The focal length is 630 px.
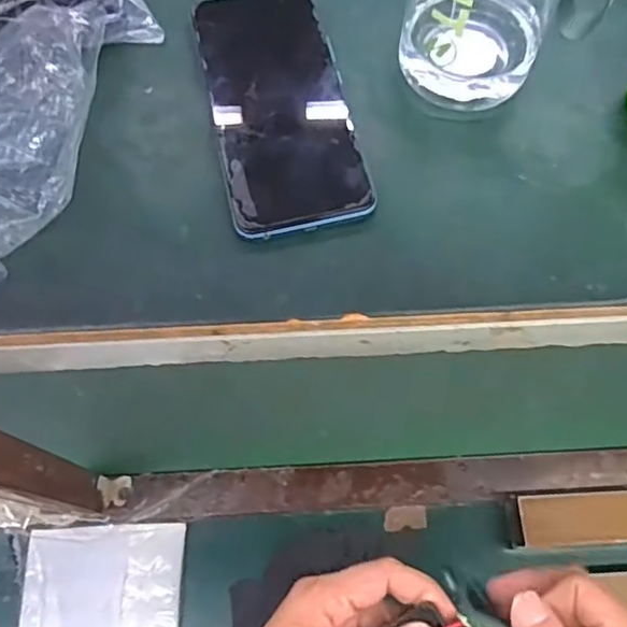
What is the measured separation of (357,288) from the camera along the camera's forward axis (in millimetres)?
316

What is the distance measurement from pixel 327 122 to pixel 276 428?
0.59 metres

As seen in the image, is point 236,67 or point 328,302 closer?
point 328,302

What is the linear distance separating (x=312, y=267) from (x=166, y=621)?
0.51 metres

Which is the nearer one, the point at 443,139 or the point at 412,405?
the point at 443,139

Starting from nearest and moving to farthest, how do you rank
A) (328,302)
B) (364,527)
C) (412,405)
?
(328,302), (364,527), (412,405)

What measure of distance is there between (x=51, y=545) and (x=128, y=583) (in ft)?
0.32

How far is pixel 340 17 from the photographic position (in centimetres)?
37.5

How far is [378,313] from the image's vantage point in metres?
0.31

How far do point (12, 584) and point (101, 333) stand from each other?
0.53m

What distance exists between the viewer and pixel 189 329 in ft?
1.03

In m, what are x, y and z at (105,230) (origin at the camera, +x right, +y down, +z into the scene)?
(-0.107, -0.043, 0.329)

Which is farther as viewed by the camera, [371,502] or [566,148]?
[371,502]

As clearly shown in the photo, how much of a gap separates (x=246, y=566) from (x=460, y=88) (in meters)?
0.55

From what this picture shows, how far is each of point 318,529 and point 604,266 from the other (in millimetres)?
501

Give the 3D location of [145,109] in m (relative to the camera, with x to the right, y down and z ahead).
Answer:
(-0.094, -0.115, 0.359)

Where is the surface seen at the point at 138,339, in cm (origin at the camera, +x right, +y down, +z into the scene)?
(-8.7, 1.3, 31.4)

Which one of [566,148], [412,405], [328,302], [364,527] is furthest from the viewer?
[412,405]

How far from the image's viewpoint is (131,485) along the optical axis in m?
0.73

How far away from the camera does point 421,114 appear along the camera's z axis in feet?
1.18

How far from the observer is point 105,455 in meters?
0.80

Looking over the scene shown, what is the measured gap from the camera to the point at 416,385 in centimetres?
84.8

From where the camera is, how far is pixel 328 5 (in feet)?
1.24
